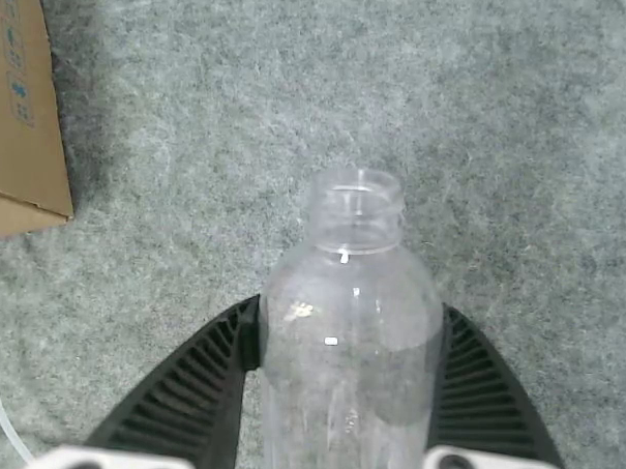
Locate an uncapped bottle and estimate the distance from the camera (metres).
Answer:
(352, 348), 0.109 metres

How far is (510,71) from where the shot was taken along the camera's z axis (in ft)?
0.697

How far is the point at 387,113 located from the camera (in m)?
0.213

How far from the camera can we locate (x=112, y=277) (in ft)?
0.689

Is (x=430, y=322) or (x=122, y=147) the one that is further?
(x=122, y=147)

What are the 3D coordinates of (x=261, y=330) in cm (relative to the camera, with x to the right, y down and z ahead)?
(-1.4, 2.5, 12.3)

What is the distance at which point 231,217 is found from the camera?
21.0 centimetres

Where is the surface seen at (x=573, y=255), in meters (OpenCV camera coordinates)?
(0.112, 0.009, 0.198)

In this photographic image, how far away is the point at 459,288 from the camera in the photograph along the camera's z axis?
19.9 cm

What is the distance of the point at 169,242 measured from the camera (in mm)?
210

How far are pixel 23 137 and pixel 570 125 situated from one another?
22.9cm

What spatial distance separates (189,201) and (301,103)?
0.224ft

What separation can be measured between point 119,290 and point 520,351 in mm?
175

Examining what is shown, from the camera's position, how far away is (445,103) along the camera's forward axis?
0.212 m

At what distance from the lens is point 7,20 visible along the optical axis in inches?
7.59

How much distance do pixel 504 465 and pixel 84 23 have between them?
25.4 cm

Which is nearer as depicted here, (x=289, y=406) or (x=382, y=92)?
(x=289, y=406)
